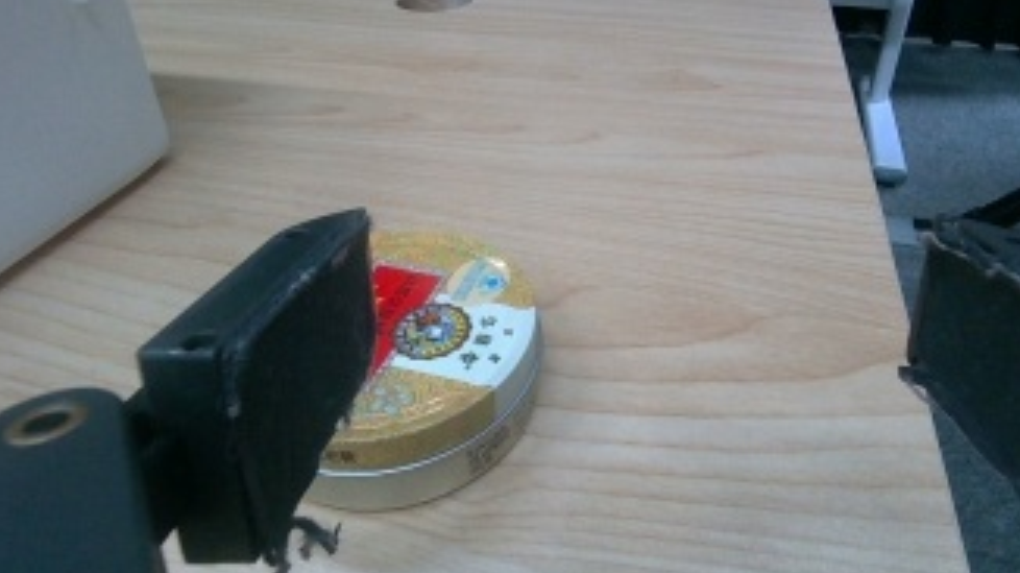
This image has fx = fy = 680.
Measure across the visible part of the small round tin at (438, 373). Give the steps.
Actual span ≈ 6.7 cm
Opposite edges: (405, 505), (472, 241)
Span in the image = √((472 − 405)² + (505 − 241)²) = 272 px
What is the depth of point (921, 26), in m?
1.84
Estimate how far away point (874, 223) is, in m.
0.23
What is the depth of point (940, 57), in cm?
186.3
